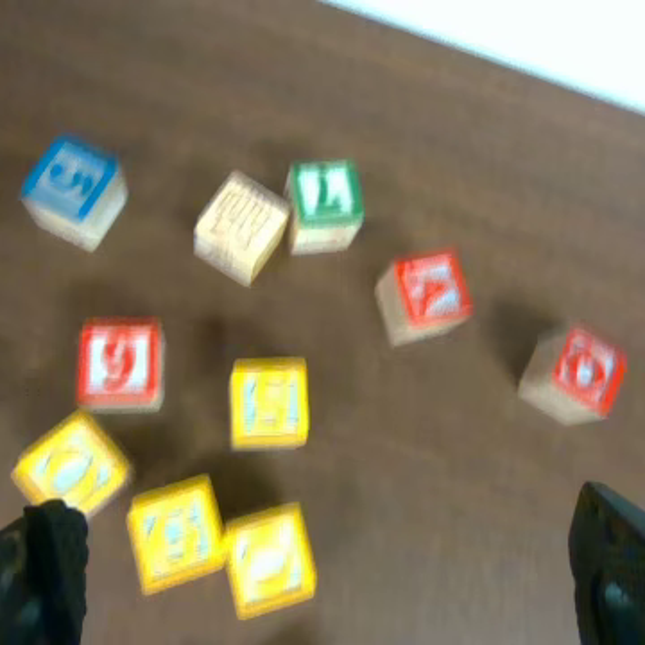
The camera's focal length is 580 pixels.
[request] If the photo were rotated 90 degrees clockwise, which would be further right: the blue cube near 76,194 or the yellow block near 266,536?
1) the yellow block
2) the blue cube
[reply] 2) the blue cube
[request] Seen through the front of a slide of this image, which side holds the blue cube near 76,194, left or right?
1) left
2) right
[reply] 1) left
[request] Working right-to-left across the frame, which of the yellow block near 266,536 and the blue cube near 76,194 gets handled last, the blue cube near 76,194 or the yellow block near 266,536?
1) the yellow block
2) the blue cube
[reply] 2) the blue cube
